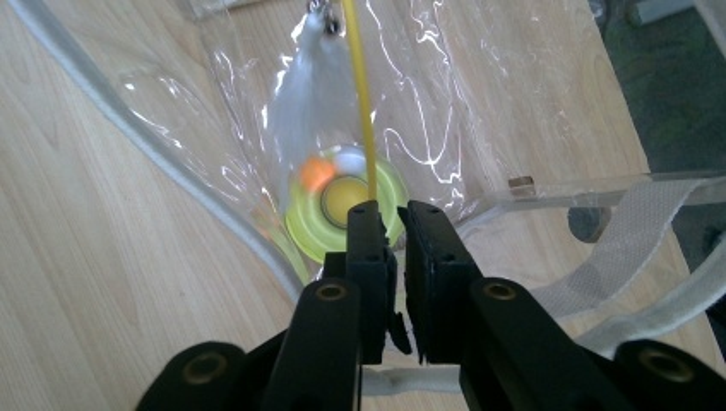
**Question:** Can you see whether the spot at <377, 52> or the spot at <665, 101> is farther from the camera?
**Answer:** spot at <665, 101>

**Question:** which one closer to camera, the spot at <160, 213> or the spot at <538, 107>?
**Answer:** spot at <160, 213>

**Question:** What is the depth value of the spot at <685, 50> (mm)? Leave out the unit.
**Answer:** 1177

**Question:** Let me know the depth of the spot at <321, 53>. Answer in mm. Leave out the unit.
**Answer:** 302

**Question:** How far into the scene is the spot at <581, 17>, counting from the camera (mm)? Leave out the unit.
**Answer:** 353

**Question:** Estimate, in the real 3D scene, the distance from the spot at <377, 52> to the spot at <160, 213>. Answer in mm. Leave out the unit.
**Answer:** 216

